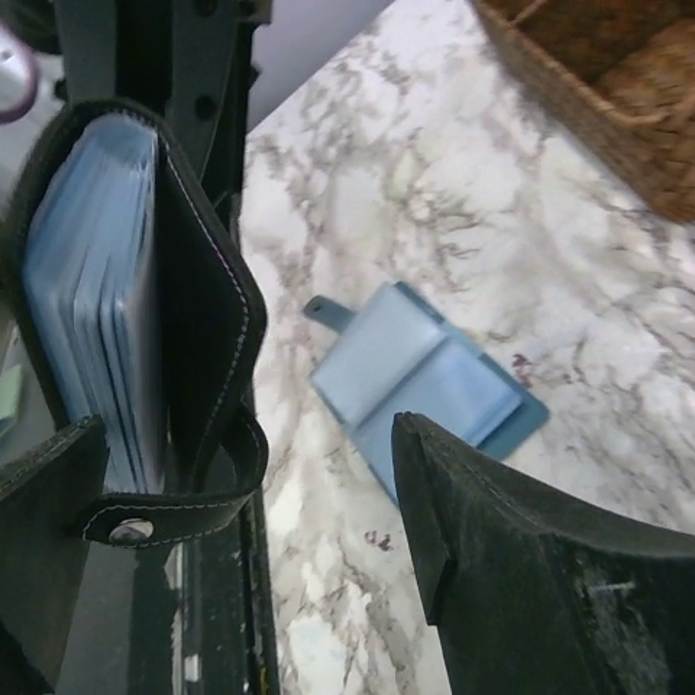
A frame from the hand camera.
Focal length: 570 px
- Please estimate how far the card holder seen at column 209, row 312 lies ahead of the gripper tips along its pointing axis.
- 11 mm along the approach axis.
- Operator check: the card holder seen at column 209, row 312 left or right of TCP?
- Left, I think.
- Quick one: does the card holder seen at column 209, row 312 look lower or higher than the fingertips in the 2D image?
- The card holder seen at column 209, row 312 is higher in the 2D image.
